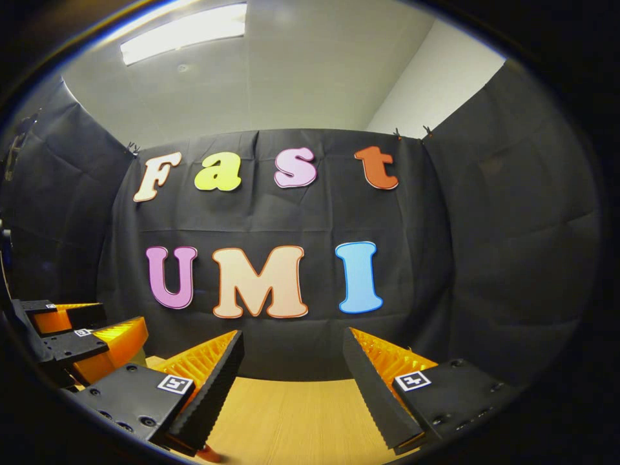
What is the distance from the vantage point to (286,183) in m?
0.881

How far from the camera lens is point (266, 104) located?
1.898 metres

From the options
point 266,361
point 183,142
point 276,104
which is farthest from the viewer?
point 276,104

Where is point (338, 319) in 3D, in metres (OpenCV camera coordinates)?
(0.110, 0.365, 0.702)

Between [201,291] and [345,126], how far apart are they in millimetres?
2663

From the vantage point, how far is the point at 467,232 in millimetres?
722

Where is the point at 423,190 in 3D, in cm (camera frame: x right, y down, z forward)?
(56.7, -23.8, 89.3)

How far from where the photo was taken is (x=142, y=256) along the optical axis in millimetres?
718

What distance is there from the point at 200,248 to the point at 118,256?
1.742 ft

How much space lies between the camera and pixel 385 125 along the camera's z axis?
1.794 m

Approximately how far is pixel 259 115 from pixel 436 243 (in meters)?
2.382

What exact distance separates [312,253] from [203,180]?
634mm

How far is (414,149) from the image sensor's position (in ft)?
3.257

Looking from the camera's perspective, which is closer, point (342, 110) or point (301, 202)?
point (301, 202)

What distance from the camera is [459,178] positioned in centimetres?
77.5

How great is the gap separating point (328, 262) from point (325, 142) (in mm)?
694

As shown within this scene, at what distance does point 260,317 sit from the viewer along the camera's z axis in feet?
2.282

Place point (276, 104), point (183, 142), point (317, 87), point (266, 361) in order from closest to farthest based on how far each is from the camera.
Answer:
point (266, 361) < point (183, 142) < point (317, 87) < point (276, 104)

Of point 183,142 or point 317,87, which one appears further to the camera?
point 317,87

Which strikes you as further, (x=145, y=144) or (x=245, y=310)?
(x=145, y=144)

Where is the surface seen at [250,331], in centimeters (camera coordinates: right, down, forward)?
(-21.8, 42.7, 67.7)

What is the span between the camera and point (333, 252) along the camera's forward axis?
0.786m

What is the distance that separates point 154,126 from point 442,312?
3.451 meters
